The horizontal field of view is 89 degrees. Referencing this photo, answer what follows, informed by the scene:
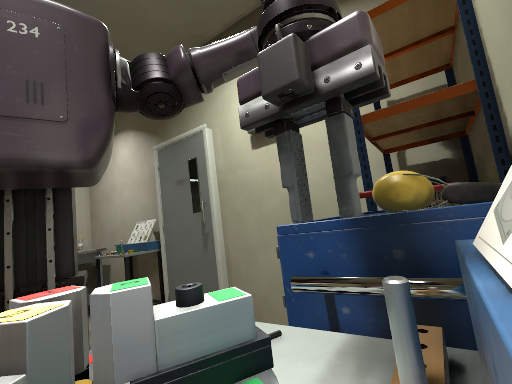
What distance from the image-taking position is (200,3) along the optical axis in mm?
2351

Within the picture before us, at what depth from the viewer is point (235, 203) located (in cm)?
255.9

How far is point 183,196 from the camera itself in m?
2.842

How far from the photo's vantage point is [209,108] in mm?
2799

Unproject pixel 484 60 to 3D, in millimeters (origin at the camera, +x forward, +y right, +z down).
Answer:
(868, 763, -439)

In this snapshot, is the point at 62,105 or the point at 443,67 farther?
the point at 443,67

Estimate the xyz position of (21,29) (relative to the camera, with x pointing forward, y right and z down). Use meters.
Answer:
(0.370, -0.334, -0.231)

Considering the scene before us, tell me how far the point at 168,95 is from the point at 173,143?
2.626m

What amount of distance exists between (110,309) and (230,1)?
2890 mm

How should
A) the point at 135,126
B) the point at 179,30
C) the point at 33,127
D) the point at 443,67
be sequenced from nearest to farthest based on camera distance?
the point at 33,127 → the point at 443,67 → the point at 179,30 → the point at 135,126

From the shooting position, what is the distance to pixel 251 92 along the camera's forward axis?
21.6 centimetres

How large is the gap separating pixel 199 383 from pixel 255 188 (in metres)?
2.324

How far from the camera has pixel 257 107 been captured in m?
0.213

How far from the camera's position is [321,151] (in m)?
2.074

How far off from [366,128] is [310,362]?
1203mm

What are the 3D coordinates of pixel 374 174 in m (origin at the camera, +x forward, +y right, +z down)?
(1.847, 0.842, -0.124)

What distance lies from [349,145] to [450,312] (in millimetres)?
288

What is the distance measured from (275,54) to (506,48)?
860 millimetres

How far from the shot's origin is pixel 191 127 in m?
2.954

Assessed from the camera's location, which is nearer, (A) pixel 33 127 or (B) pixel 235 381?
(B) pixel 235 381

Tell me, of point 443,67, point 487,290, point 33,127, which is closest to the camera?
point 487,290

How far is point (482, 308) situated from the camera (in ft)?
0.362

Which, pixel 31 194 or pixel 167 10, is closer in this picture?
pixel 31 194
